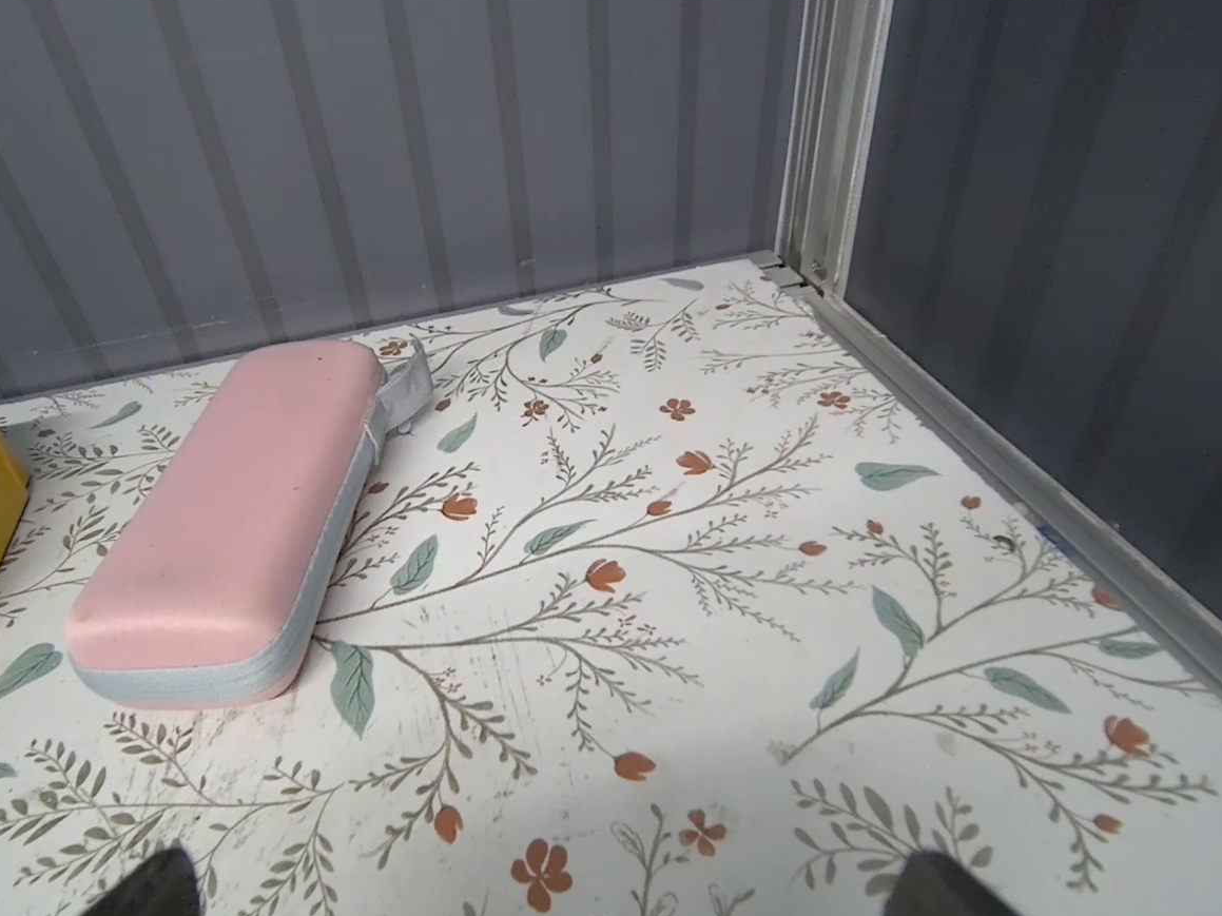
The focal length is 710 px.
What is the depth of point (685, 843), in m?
0.20
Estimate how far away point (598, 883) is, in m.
0.20
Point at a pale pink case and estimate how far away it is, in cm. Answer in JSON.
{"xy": [196, 610], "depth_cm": 22.4}
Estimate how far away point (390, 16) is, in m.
0.38
